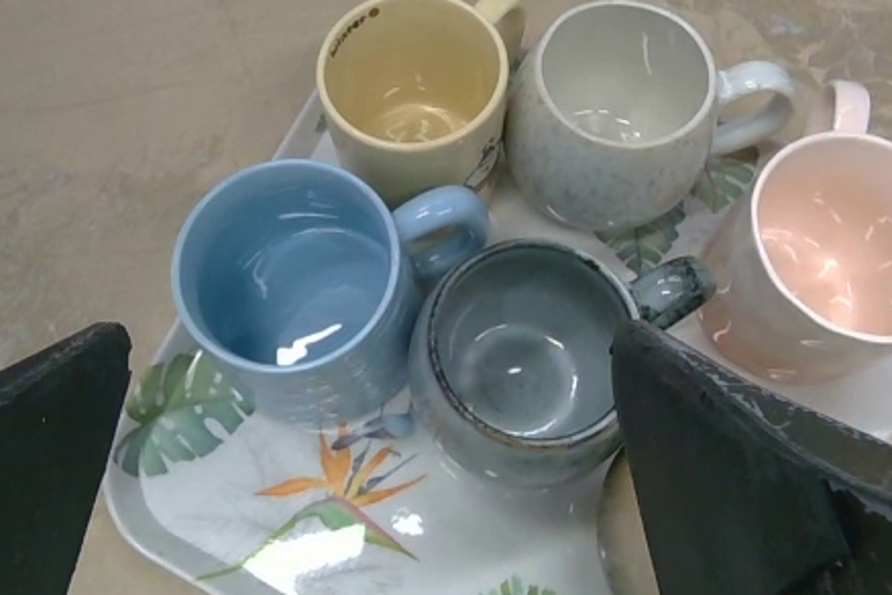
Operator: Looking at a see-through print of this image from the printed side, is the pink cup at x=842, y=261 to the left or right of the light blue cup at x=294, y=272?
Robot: right
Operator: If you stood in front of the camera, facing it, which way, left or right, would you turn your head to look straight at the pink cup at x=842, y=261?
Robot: left
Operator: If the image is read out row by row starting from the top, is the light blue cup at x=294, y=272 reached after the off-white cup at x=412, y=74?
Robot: yes
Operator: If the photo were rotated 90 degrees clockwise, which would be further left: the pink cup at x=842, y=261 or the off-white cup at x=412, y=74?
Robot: the pink cup
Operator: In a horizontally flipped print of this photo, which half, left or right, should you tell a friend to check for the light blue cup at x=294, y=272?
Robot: right
